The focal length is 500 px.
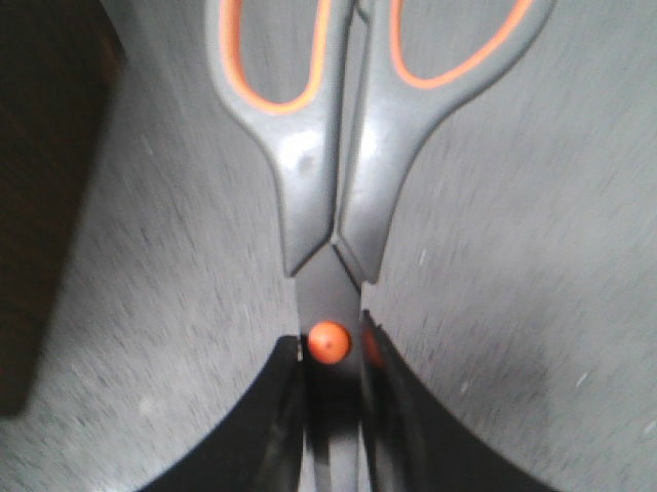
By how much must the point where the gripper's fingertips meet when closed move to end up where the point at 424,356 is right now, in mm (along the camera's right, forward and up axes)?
(60, 205, -46)

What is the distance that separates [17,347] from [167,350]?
0.265 feet

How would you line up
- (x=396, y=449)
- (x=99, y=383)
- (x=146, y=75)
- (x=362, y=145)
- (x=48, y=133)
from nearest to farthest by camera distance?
(x=396, y=449) → (x=362, y=145) → (x=48, y=133) → (x=99, y=383) → (x=146, y=75)

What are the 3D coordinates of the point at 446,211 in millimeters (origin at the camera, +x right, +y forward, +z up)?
(85, 355, 16)

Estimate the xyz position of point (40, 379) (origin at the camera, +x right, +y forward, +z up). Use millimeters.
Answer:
(-173, 309, -88)

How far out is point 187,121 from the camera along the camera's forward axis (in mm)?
373

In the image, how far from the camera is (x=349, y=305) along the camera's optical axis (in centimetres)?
11.3

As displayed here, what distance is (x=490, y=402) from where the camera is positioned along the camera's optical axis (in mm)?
313

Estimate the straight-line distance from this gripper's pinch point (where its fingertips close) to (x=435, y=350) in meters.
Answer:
0.222

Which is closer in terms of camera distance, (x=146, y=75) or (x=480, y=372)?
(x=480, y=372)

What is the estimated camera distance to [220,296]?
0.330 m

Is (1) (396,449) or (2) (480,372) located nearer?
(1) (396,449)

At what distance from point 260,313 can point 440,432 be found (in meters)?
0.261

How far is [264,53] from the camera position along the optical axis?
1.295 feet

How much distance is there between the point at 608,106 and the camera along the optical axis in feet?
1.267

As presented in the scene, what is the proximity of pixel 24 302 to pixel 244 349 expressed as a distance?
127 mm

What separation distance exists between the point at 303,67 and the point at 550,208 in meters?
0.211

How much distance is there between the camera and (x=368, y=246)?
0.367ft

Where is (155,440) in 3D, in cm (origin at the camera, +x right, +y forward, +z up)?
(-10.0, 30.0, -12.2)

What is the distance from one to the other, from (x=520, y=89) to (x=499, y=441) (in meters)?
0.253

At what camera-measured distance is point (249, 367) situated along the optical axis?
0.316 meters

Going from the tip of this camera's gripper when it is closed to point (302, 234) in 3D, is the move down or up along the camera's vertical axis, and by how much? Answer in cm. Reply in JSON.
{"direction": "up", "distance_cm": 3.2}

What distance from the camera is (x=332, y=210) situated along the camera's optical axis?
4.35 inches

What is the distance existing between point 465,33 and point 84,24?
27.7cm

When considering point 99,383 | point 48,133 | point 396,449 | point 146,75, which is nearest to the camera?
point 396,449

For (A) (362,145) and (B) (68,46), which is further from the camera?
(B) (68,46)

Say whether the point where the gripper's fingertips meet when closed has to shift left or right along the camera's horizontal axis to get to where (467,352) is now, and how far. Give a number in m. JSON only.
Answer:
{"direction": "right", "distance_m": 0.088}
